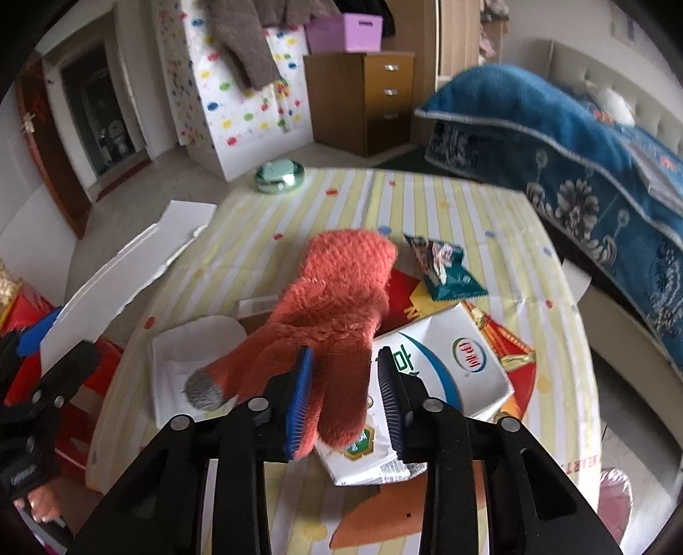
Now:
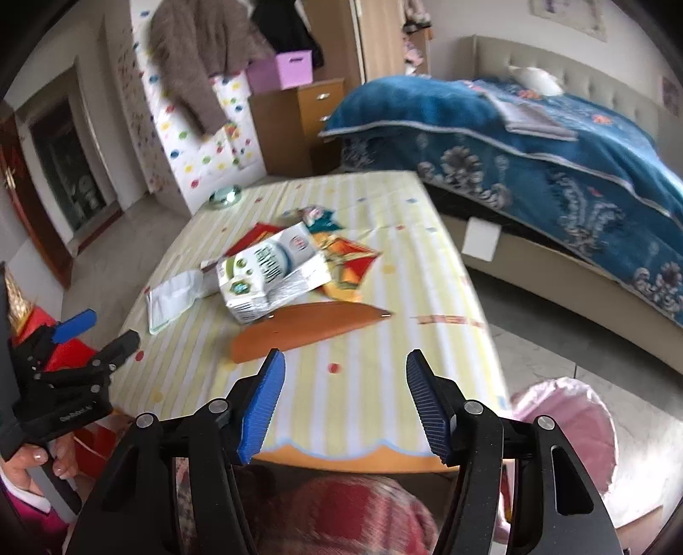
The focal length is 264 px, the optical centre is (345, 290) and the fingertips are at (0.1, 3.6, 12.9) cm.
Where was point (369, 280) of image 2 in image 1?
[529, 407]
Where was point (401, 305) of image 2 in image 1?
[554, 447]
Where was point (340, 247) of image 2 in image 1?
[493, 339]
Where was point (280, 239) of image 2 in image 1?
[431, 337]
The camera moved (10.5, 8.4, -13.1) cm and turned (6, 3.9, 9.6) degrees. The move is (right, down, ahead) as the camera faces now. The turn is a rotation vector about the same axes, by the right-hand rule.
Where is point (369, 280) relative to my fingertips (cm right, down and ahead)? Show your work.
Match in image 1: (529, 407)
Lens distortion: too large to triangulate
Depth ≈ 27.5 cm
Right of the camera = (x - centre x) · depth / focal length = (369 - 345) · 27.5 / 264 = 2.5 cm
Down from the camera = (y - centre y) · depth / focal length = (280 - 290) · 27.5 / 264 = -1.0 cm
Offset = (right, down, depth) - fingertips = (2.5, -1.0, 27.5) - (0.1, 3.6, 12.9) = (2.4, -4.6, 14.6) cm
Is that point where the fingertips would close? no
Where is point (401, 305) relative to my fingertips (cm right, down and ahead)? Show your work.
Match in image 1: (554, 447)
Lens distortion: too large to triangulate
Depth ≈ 24.7 cm
Right of the camera ≈ 5.4 cm
Down from the camera ≈ 1.5 cm
Offset = (right, down, depth) - fingertips = (5.4, 1.5, 24.7) - (0.1, 3.6, 12.9) = (5.3, -2.1, 11.8) cm
Is that point where the fingertips would close? no
